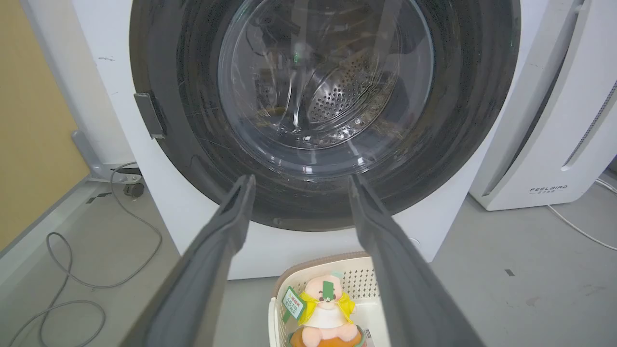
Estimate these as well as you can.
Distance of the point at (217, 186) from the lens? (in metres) 0.376 metres
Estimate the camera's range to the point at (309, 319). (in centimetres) 41.8 centimetres
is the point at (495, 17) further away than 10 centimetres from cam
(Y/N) Y
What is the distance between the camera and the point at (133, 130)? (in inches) 13.6 inches
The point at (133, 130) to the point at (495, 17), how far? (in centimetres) 50.2 centimetres
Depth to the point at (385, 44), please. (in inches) 13.2 inches
